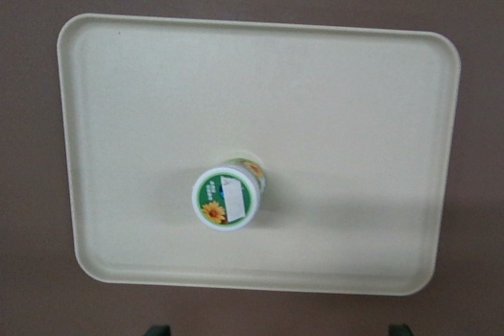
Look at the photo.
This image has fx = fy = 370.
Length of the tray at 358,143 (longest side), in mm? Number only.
390
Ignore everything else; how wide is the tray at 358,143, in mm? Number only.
271
